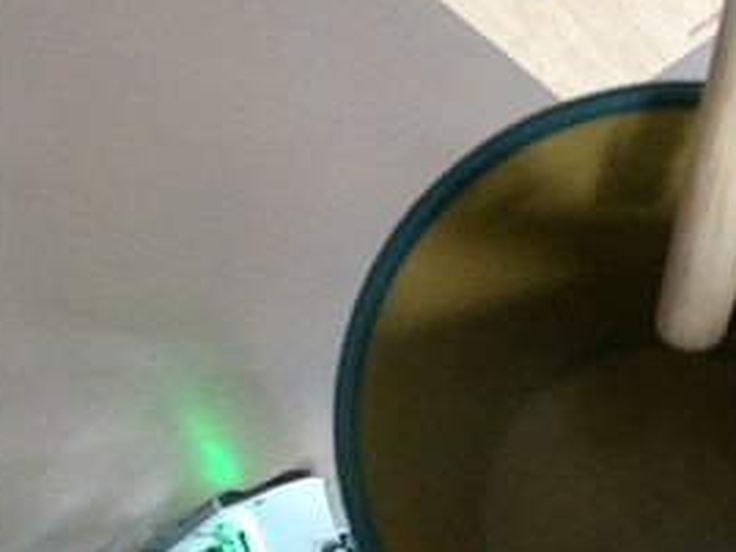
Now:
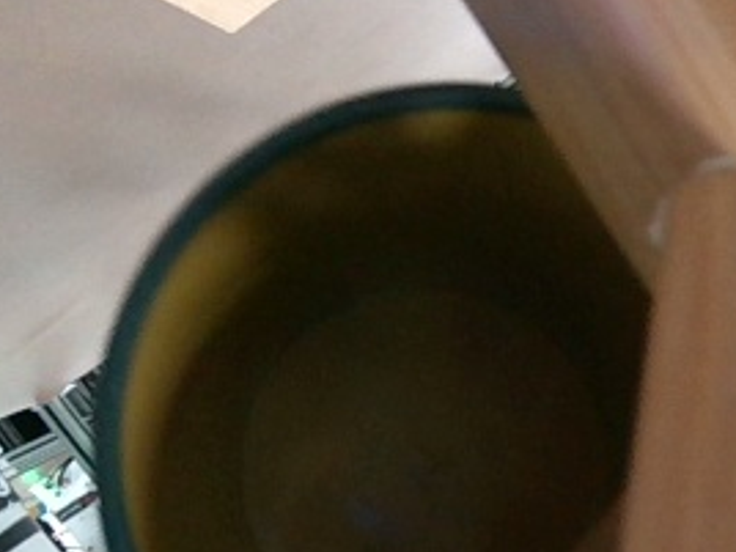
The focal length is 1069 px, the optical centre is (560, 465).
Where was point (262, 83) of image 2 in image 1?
hidden
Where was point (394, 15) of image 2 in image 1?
out of view
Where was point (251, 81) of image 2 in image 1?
hidden
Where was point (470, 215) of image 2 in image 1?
moved
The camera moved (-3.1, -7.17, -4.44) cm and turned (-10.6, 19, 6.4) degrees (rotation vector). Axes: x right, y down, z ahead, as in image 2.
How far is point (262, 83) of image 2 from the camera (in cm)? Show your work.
In image 1: hidden, so can't triangulate
Depth by eye ≈ 88.5 cm
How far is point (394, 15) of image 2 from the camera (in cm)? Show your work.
In image 1: out of view, so can't triangulate
Depth by eye ≈ 94.3 cm
